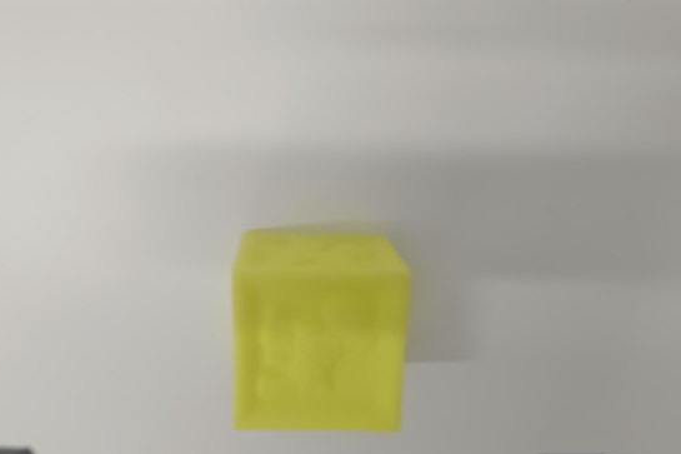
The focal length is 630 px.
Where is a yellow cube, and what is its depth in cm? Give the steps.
Pixel: (319, 332)
Edge pixels: (233, 328), (408, 331)
Span in pixels = √((408 − 233)² + (331 − 328)²) = 175 px
Real span ≈ 5.3 cm
Depth = focal length × real span ÷ span in pixels = 630 × 5.3 ÷ 175 = 19.1 cm
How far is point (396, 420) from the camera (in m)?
0.198
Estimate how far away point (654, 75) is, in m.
0.219
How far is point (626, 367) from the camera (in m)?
0.250
